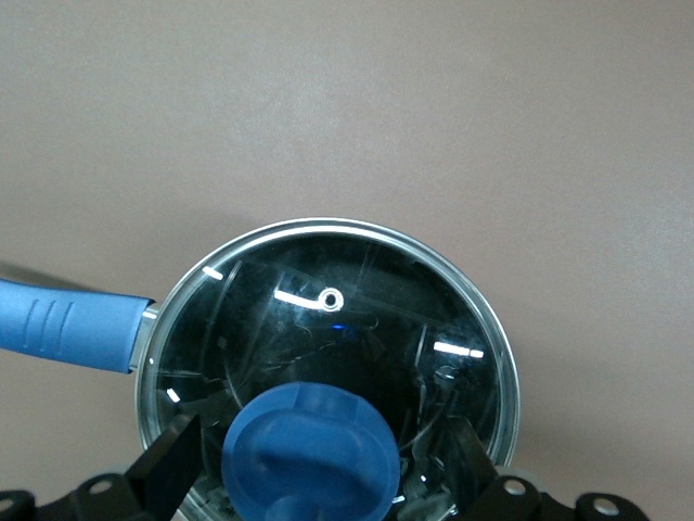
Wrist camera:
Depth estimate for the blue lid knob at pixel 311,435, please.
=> 13.6 cm
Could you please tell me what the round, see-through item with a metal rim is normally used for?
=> Covering a pan while cooking
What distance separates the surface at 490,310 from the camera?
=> 17.3 cm
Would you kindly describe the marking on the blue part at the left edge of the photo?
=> It has a few short, curved grooves side by side.
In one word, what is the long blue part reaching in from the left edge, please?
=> Handle
